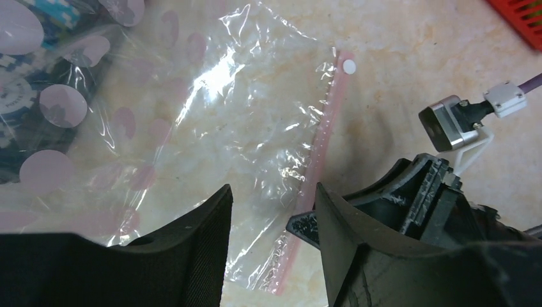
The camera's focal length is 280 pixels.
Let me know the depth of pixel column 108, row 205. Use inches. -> around 9.2 in
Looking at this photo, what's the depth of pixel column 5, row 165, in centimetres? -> around 17.1 cm
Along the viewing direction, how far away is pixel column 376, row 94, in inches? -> around 12.3 in
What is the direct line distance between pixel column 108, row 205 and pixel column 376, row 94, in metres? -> around 0.290 m
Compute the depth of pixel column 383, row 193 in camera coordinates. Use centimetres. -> around 20.1 cm
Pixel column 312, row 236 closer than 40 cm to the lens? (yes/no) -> yes
